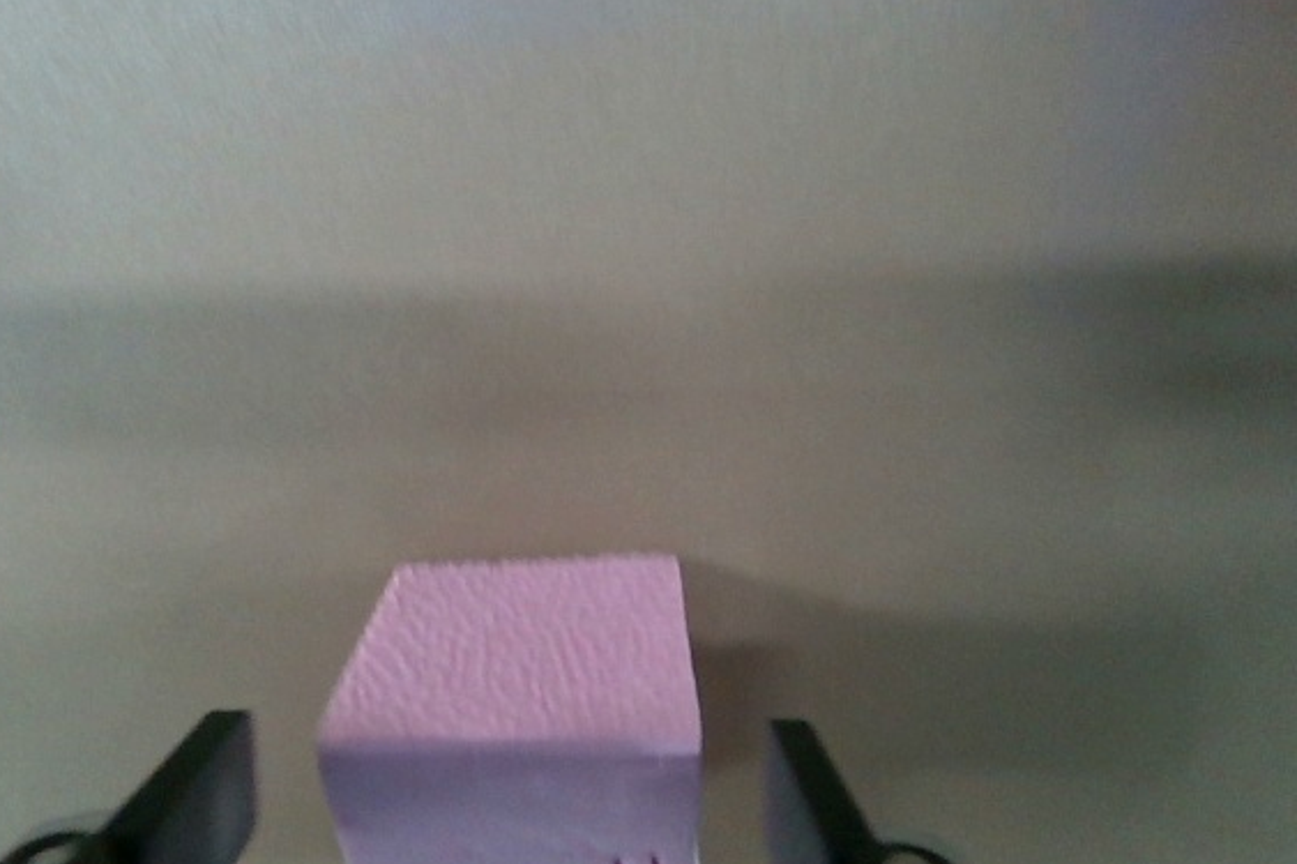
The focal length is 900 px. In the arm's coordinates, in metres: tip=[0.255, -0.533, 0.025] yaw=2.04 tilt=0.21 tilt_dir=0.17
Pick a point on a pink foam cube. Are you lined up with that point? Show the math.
Pink foam cube: at (514, 662)
Where the gripper would land: (511, 766)
Error right in the picture ≈ 0.002 m
Error up in the picture ≈ 0.026 m
Picture right, in the arm's axes = (cos(yaw), sin(yaw)) = (cos(2.04), sin(2.04)) = (-0.452, 0.892)
Picture up, in the arm's axes = (-sin(yaw), cos(yaw)) = (-0.892, -0.452)
Move = error right × picture right + error up × picture up = 0.002 × (-0.452, 0.892) + 0.026 × (-0.892, -0.452) = (-0.024, -0.010) m
Target = tip + move = (0.255, -0.533) + (-0.024, -0.010) = (0.231, -0.543) m
Length of the move = √((-0.024)² + (-0.010)²) = 0.026 m
Lined up (within 0.02 m)? 0.026 ≥ 0.02, so no
